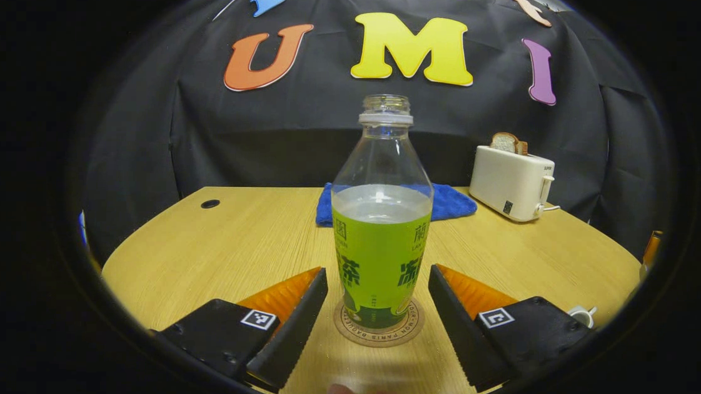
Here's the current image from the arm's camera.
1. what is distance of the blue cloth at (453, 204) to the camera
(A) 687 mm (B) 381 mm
B
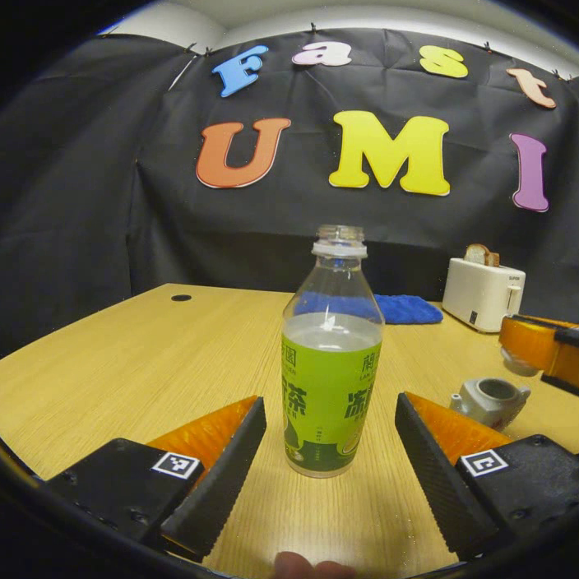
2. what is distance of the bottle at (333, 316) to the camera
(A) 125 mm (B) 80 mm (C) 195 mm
A
